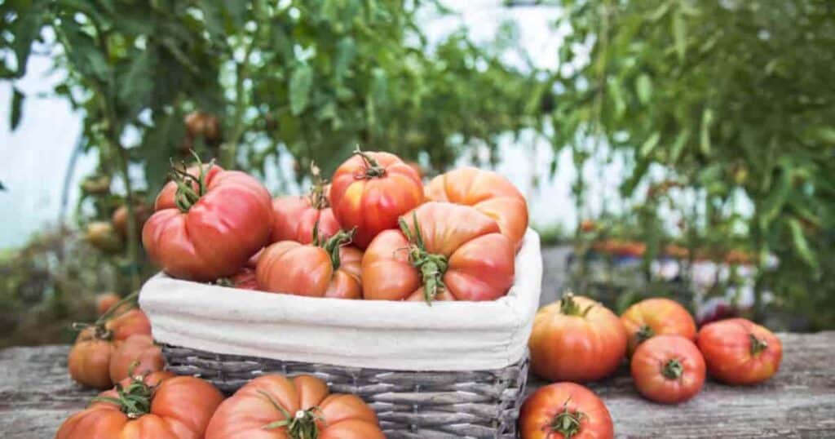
[INFO] Euclidean the ripe red tomato at <439, 257>–the gray woven basket at <388, 392>: 10.7 cm.
[INFO] the green calyx on tomato at <425, 261> / the white cloth basket liner at <350, 323> distance: 7.0 cm.
[INFO] the tomato in basket at <207, 223> distance from the spot at <210, 348>: 9.6 cm.
[INFO] less depth (the spot at <651, 325> vs the tomato in basket at <207, 223>): The tomato in basket at <207, 223>.
[INFO] the gray woven basket at <388, 392> depth (from camera): 84.0 cm.
[INFO] camera range to the green calyx on tomato at <425, 261>: 82.1 cm.
[INFO] which nearer the spot at <709, 339> vs the ripe red tomato at <439, 257>: The ripe red tomato at <439, 257>.
[INFO] estimated 3D distance, the spot at <454, 303> to the spot at <709, 339>: 34.3 cm.
